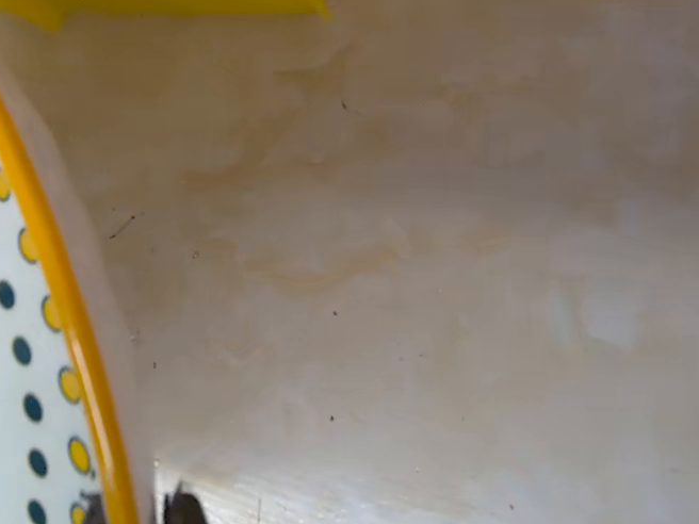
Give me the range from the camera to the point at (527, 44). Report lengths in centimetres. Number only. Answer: 22.3
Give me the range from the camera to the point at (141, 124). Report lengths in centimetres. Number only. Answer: 24.3
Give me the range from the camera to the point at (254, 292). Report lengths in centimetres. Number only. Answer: 24.0
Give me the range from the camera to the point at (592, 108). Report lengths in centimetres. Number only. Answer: 22.1
